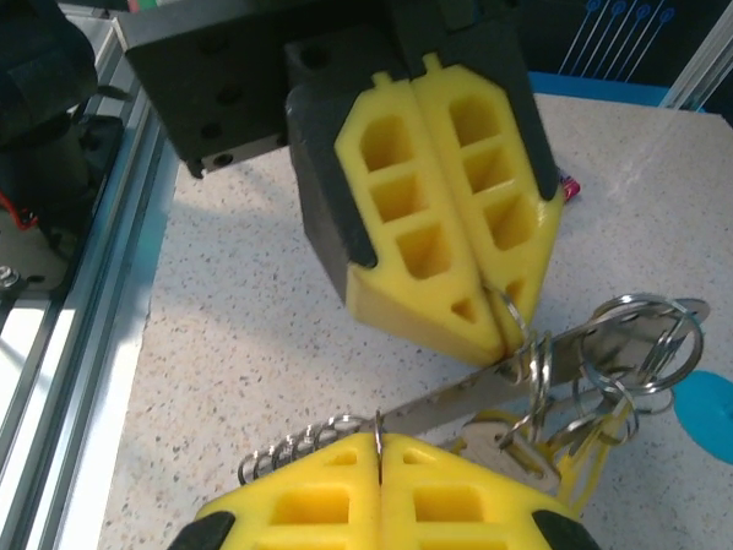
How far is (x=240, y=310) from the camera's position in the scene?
346 millimetres

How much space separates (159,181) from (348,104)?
37.8 centimetres

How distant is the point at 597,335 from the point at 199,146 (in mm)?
104

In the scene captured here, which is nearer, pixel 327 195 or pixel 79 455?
pixel 327 195

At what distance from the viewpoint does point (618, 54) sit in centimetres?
67.5

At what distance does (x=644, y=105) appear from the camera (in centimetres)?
70.4

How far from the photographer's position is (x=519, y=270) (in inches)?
4.04

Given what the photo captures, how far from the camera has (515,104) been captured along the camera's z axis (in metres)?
0.102

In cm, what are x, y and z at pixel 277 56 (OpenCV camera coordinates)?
(-1.9, -4.8, 10.5)

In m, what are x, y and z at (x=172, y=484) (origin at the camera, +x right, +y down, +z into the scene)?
(-0.109, 0.118, 0.268)

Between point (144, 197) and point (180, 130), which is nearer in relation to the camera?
point (180, 130)

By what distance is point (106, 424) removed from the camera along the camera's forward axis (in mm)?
287

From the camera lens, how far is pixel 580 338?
100 millimetres

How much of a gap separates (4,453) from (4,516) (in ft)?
0.111

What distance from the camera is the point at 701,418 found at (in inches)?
13.73

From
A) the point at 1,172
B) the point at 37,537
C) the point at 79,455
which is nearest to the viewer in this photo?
the point at 37,537

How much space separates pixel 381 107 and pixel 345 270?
34 mm

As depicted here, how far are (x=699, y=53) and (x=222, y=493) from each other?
0.814 m

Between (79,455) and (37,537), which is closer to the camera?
(37,537)

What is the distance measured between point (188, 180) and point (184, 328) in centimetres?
15.2

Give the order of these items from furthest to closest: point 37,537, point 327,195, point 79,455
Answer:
1. point 79,455
2. point 37,537
3. point 327,195

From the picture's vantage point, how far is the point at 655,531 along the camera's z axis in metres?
0.294

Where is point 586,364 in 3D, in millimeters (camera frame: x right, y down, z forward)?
(46, 19, 100)
